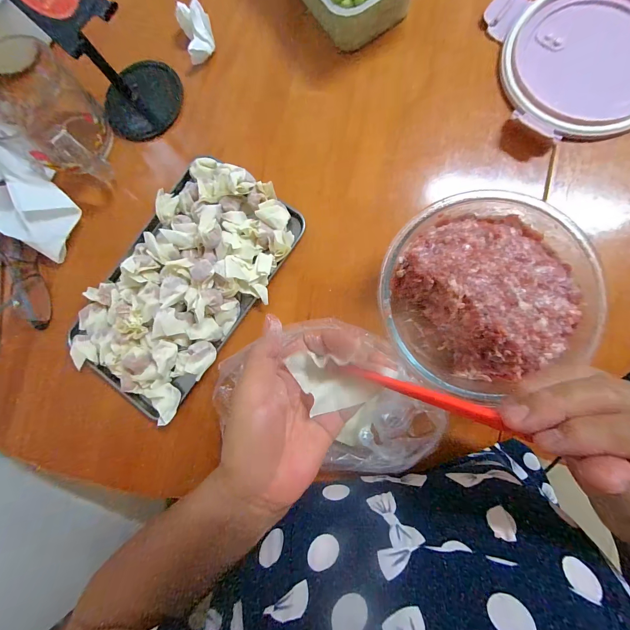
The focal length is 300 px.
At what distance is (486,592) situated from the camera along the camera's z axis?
182 mm

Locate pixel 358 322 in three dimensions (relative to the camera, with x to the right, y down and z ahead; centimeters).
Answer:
(4.4, 0.8, 30.6)

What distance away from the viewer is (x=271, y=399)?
19.8 cm

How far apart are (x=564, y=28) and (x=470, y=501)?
1.522 feet

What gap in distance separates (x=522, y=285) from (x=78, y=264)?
47.6cm

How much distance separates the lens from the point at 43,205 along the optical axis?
12.80 inches

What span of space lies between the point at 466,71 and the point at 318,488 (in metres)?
0.431

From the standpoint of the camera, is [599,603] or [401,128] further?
[401,128]

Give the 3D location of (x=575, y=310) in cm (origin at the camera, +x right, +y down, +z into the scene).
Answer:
(20.3, -0.3, 23.3)

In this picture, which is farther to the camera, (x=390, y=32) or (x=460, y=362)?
(x=390, y=32)

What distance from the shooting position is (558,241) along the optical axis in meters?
0.242

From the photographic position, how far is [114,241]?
0.375 metres

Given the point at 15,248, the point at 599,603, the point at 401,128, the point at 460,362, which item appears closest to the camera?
the point at 599,603

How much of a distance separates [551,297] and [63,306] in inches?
20.13

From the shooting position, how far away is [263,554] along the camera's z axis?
214 mm

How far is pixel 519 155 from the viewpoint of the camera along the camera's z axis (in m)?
0.316

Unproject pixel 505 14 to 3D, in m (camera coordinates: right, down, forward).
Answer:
(0.202, -0.319, 0.320)

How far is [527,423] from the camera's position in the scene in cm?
15.6

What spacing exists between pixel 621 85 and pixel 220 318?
466 mm

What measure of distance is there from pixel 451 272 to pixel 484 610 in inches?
8.74

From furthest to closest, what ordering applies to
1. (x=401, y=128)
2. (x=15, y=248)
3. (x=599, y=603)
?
(x=15, y=248), (x=401, y=128), (x=599, y=603)

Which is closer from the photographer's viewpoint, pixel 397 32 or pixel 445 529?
pixel 445 529

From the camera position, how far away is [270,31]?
353 millimetres
